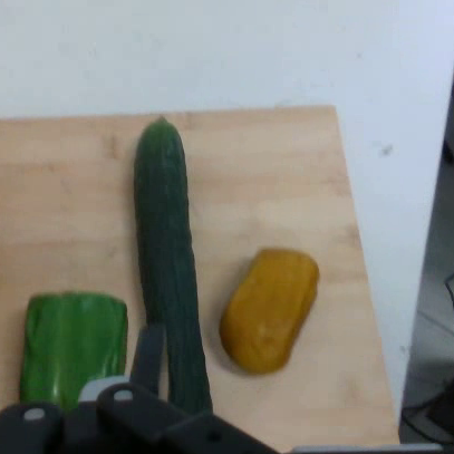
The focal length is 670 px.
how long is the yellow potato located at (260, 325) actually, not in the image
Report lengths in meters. 0.087m
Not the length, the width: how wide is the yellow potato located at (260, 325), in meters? 0.049m
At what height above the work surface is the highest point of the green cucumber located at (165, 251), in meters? 0.056m
